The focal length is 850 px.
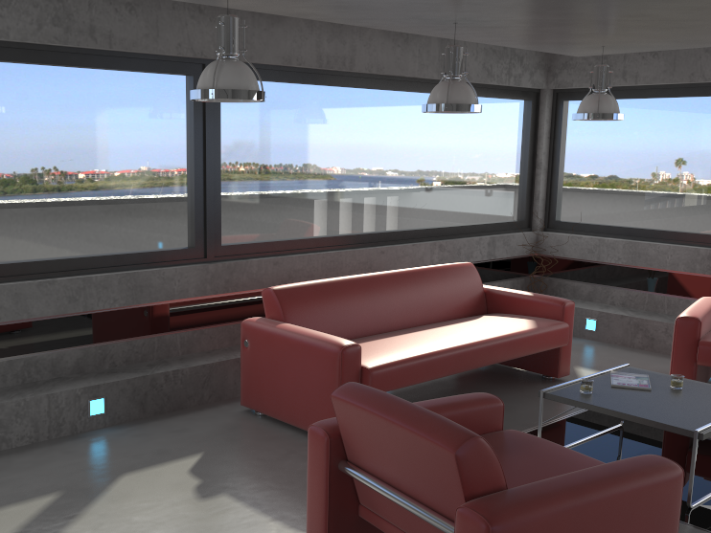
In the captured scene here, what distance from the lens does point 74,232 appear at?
5695mm

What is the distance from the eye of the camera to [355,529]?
3.73m

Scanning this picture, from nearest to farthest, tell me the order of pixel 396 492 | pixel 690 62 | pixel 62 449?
1. pixel 396 492
2. pixel 62 449
3. pixel 690 62

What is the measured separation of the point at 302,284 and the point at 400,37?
265 centimetres

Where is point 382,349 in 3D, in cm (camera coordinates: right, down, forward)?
(18, 56, 568)

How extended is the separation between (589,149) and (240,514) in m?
6.13

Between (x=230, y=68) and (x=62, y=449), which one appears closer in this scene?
(x=230, y=68)

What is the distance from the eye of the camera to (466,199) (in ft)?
28.3

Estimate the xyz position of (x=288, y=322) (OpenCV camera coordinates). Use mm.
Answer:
(-459, 383, 5817)

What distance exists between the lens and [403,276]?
6731mm

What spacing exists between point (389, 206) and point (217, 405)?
2719 mm

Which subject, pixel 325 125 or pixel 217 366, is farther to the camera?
pixel 325 125

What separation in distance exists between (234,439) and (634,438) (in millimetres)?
2612

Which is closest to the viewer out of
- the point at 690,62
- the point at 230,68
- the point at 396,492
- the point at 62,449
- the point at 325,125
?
the point at 396,492

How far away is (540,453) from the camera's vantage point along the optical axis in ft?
12.6

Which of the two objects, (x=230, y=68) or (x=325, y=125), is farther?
(x=325, y=125)

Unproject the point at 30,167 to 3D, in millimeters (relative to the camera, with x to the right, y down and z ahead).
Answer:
(-2110, -642, 5432)

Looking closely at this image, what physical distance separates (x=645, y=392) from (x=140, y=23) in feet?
13.2

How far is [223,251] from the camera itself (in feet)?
21.4

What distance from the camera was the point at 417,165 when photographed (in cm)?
805

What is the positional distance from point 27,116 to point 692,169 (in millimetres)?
6006

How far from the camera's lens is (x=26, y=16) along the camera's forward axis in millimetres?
5164

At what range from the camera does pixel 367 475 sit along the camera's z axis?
348cm
